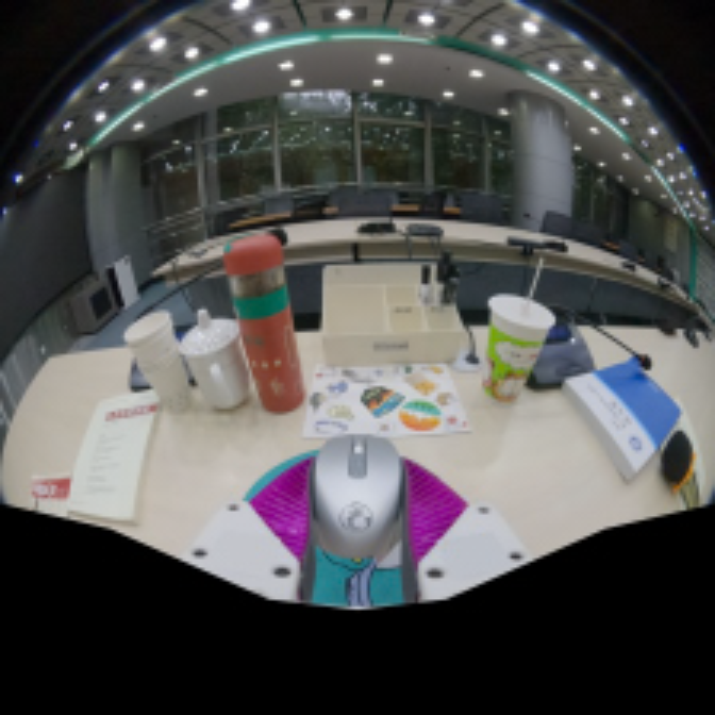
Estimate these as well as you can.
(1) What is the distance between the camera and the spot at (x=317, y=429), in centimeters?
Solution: 34.1
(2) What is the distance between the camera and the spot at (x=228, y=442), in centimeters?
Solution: 32.2
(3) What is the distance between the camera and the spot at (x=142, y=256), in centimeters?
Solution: 347.7
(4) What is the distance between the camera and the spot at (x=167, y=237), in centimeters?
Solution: 385.6
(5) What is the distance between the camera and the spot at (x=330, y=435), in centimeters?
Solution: 33.2
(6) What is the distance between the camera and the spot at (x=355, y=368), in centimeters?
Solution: 43.9
